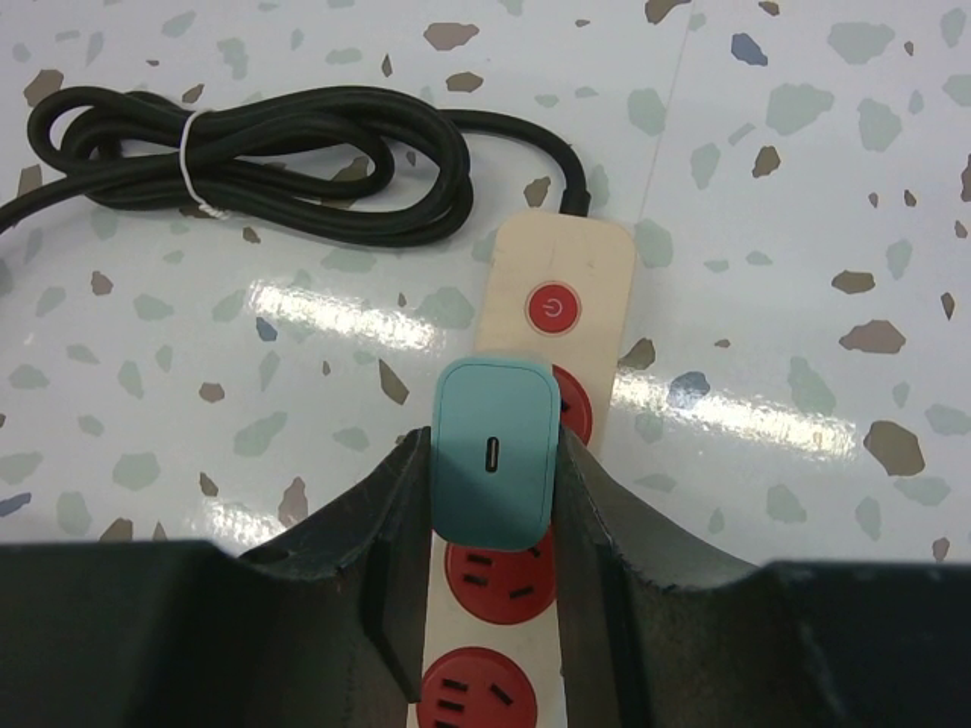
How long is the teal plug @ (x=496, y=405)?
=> Approximately 1.6 inches.
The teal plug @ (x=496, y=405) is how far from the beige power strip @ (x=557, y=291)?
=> Approximately 2.7 inches.
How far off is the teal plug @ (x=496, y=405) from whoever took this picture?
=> Approximately 5.1 inches.
